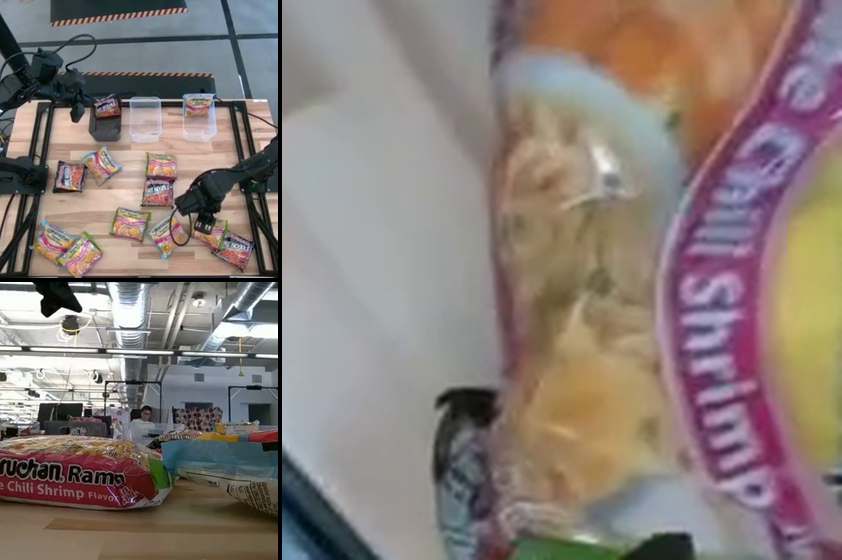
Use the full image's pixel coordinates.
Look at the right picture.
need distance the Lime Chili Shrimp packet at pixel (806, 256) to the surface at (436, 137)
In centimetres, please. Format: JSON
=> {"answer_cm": 8.9}
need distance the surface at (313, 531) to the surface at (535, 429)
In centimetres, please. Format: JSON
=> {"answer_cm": 13.9}
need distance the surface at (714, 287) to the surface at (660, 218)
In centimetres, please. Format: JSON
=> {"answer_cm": 1.3}
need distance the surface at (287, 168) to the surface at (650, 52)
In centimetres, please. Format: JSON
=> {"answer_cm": 10.3}
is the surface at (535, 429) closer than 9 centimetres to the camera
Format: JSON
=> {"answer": false}
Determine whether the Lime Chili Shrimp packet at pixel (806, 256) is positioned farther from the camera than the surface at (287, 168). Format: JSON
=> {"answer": false}
